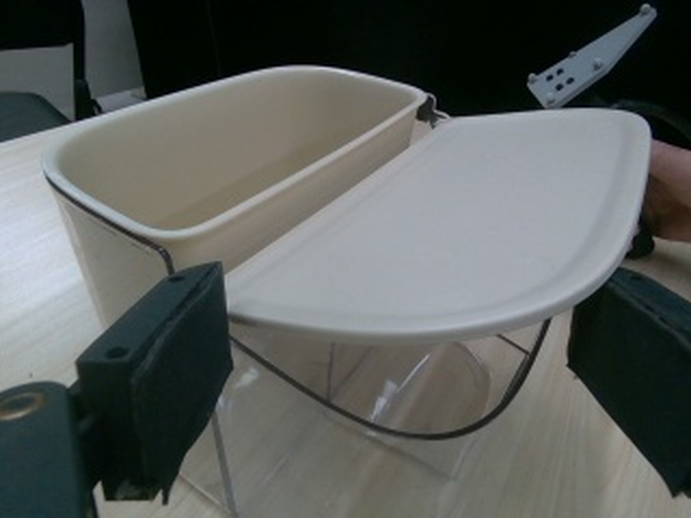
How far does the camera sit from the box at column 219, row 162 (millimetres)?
About 207 millimetres

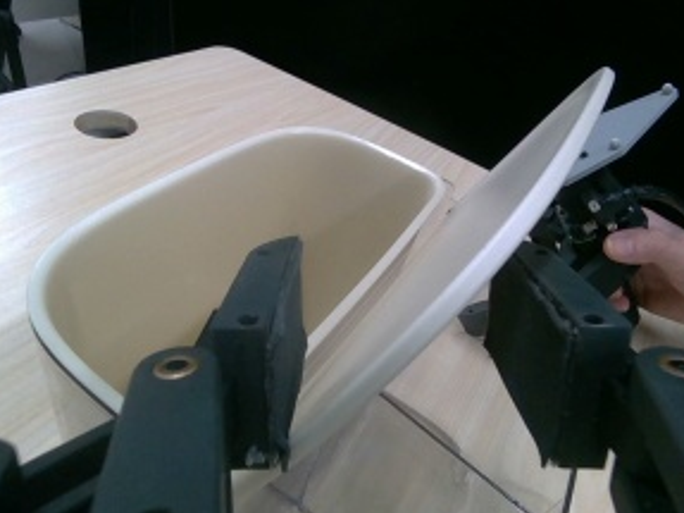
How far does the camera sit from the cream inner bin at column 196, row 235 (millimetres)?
About 192 millimetres

